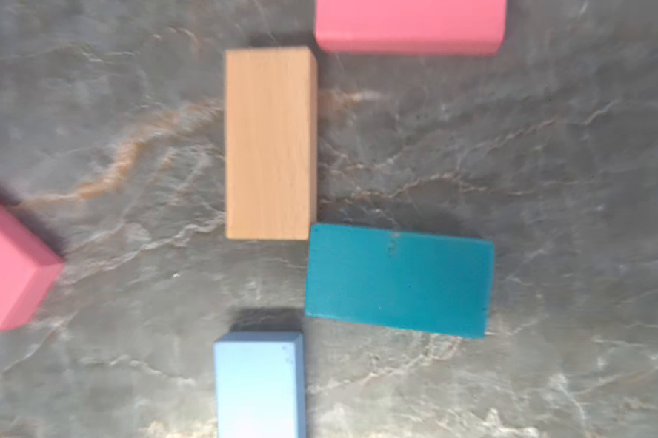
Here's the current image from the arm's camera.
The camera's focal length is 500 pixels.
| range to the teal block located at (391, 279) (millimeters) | 163 |
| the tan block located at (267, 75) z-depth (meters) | 0.167 |
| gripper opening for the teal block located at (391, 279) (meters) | 0.029 |
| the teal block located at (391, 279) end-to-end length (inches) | 2.3 |
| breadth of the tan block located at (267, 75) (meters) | 0.031 |
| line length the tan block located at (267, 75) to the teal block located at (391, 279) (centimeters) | 7.5 |
